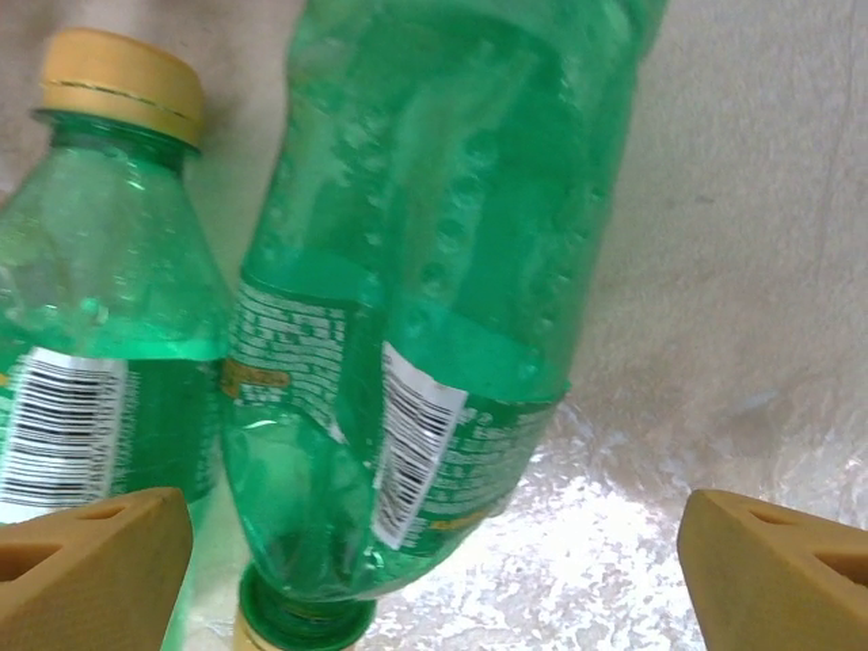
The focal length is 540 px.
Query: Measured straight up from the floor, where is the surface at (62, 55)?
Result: 3.2 centimetres
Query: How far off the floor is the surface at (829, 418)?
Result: 0.0 centimetres
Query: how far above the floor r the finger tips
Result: 3.5 centimetres
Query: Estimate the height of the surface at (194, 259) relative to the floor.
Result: 2.1 centimetres
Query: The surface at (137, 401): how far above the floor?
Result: 4.3 centimetres
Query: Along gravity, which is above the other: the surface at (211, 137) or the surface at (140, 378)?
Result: the surface at (140, 378)
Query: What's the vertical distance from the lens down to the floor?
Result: 11.9 centimetres
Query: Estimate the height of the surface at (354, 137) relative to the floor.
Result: 4.4 centimetres
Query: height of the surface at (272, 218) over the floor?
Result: 3.5 centimetres
